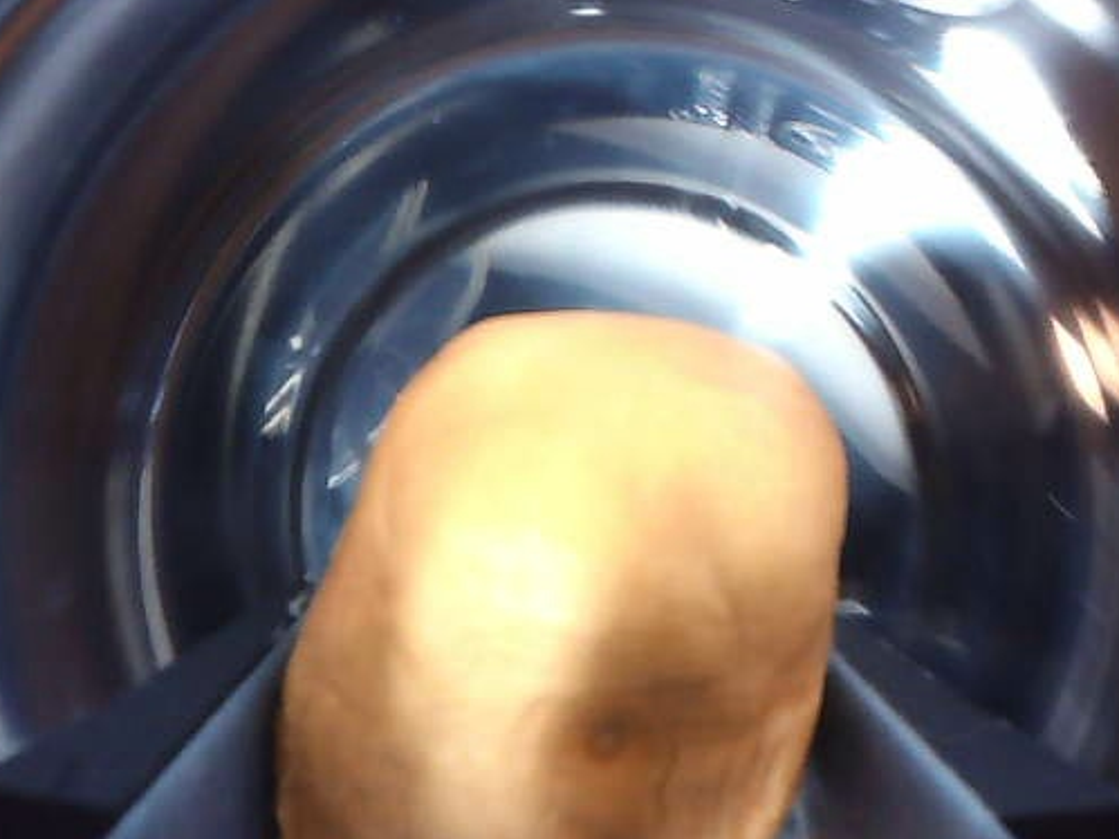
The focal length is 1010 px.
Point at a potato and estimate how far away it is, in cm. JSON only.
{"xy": [563, 615], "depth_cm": 8.2}
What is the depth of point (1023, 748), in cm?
7.7
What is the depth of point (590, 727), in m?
0.08
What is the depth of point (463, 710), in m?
0.08
